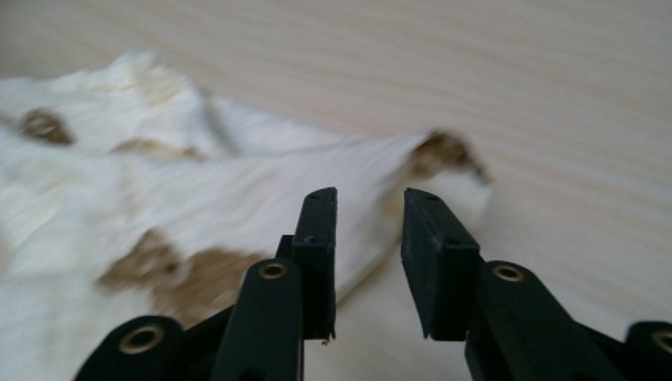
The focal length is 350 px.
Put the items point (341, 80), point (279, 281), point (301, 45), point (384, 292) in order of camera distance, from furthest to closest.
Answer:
point (301, 45), point (341, 80), point (384, 292), point (279, 281)

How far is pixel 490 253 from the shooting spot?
0.521ft

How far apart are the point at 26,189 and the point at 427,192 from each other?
0.222m

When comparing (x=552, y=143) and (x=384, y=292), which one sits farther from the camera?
(x=552, y=143)

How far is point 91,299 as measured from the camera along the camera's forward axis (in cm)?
16.4

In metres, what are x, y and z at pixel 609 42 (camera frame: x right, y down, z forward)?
(0.177, -0.096, 0.221)

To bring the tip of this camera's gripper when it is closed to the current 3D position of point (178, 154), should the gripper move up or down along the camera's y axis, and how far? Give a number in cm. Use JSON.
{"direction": "up", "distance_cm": 2.7}

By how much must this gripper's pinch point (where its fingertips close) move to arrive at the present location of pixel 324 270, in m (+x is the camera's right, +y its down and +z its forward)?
(-0.011, 0.011, -0.039)

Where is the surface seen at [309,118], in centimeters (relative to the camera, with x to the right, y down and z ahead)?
(-1.6, -4.4, 21.0)

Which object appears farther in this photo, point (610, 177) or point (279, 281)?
point (610, 177)

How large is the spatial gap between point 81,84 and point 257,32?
13.0cm

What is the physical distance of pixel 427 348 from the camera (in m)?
0.141

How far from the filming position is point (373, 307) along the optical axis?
151 mm

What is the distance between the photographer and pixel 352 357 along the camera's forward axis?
0.142 metres

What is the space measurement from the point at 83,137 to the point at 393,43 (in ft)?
0.698

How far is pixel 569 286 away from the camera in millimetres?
148

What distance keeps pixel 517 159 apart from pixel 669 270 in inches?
3.06

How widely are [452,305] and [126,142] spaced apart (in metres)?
0.213

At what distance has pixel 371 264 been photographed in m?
0.155

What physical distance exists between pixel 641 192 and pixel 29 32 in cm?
43.5

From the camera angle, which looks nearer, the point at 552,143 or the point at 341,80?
the point at 552,143

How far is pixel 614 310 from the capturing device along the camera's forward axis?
14.2cm

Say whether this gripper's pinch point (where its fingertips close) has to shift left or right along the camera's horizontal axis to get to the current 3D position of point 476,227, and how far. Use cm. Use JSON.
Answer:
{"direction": "right", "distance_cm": 5.9}

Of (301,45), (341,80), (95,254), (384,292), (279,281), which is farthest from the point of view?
(301,45)

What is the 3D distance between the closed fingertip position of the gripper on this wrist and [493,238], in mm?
84

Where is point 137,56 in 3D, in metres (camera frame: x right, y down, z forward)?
(-0.147, -0.099, 0.254)

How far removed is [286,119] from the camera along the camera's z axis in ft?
0.690
